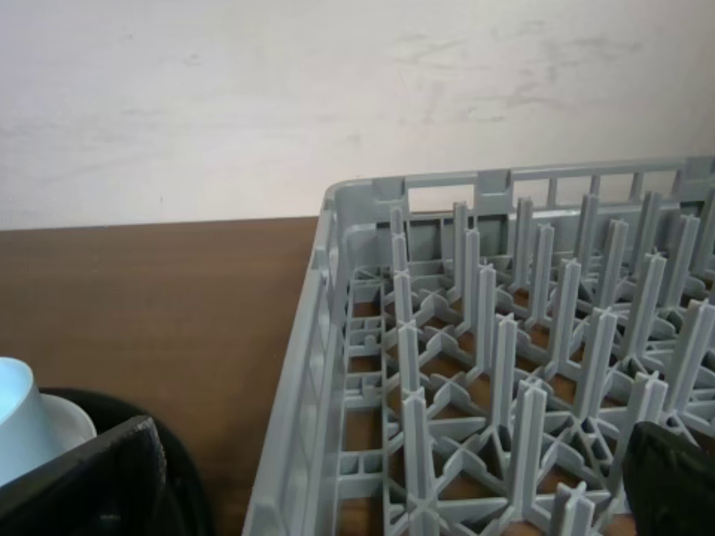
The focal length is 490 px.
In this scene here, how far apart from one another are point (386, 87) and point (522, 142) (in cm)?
17.3

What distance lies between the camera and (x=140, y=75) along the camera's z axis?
57.9 cm

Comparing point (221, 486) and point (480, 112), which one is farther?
point (480, 112)

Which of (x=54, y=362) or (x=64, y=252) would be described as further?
(x=64, y=252)

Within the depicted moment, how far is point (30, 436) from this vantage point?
239 millimetres

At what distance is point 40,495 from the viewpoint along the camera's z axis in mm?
67

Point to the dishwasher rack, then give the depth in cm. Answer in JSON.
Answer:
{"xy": [590, 371], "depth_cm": 26.9}

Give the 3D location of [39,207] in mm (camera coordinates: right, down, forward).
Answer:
(-431, -82, 683)

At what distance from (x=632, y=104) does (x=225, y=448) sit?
0.543m

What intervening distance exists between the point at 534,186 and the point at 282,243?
29.3 centimetres

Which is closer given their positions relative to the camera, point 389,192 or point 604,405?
point 604,405

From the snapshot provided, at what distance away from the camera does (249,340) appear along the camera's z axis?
0.423 m

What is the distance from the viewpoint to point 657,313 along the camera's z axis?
0.367m

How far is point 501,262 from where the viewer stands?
46.0 centimetres

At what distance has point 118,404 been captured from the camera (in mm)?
341

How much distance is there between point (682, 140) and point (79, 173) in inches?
29.62

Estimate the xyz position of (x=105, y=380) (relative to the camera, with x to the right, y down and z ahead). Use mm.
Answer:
(-199, 89, 396)

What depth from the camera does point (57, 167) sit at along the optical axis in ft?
2.131
